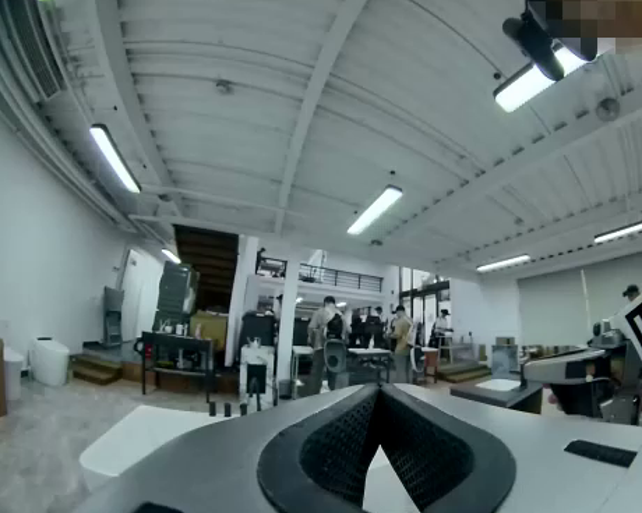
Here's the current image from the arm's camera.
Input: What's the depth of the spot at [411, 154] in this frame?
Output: 1932 millimetres
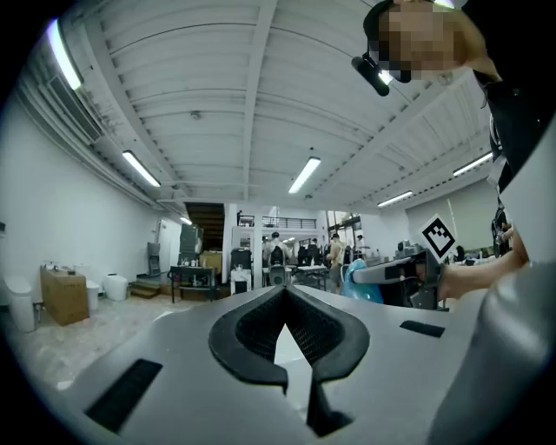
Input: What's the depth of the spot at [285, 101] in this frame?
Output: 1244 millimetres
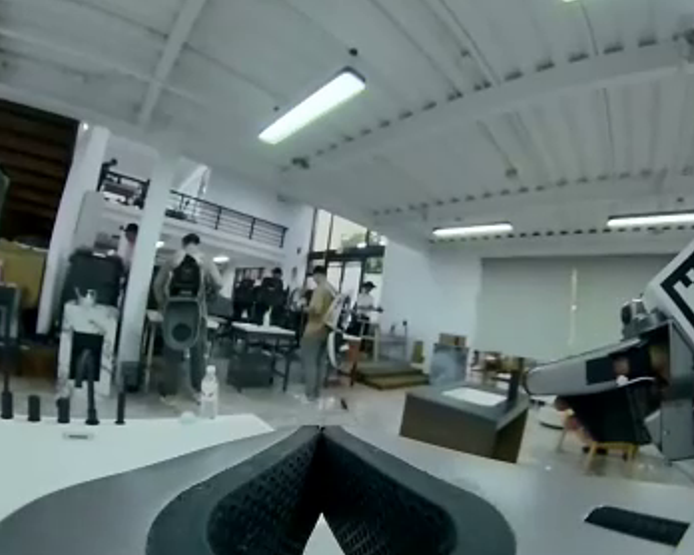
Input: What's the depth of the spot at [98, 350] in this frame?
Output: 2001 millimetres
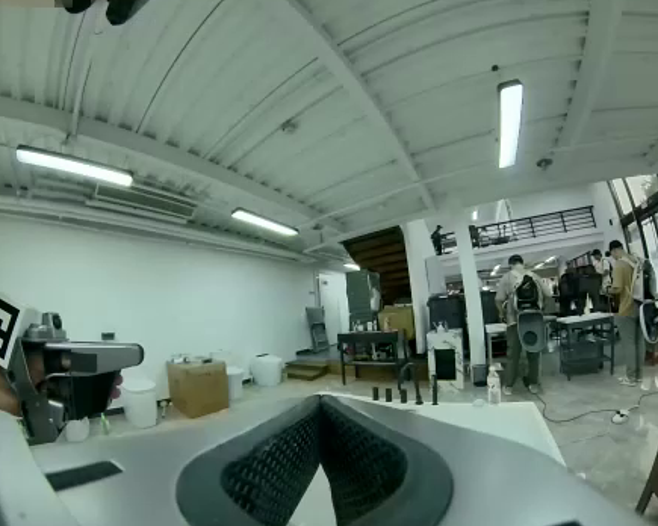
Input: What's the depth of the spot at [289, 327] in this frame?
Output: 4824 millimetres
